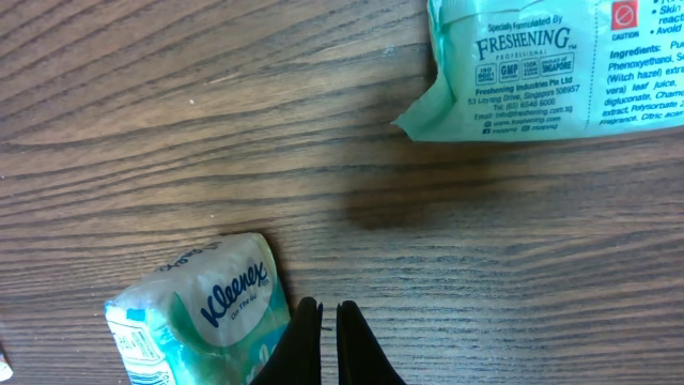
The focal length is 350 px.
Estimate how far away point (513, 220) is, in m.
0.111
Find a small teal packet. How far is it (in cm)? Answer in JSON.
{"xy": [561, 68], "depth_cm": 7.6}
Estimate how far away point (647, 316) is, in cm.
10.8
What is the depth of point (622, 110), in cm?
7.7
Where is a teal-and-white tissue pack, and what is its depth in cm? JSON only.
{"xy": [198, 321], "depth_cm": 9.1}
